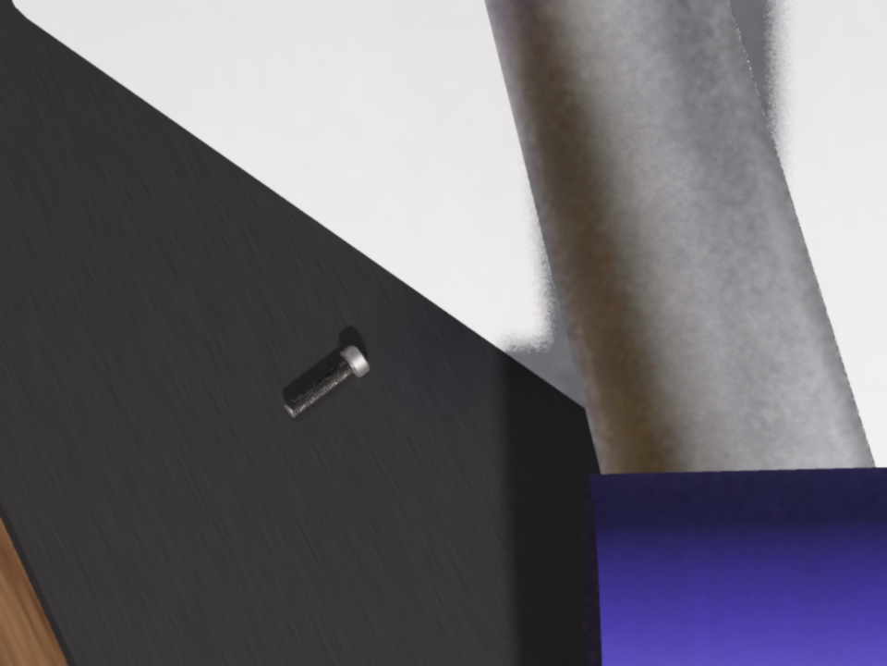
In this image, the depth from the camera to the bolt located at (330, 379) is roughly 1.120 m.
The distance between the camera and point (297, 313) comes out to 1.133 m.
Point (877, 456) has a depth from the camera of 1.121 m.
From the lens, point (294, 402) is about 1.117 m away.
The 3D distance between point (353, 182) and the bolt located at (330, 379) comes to 0.065 m.
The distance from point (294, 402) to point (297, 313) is 0.031 m.
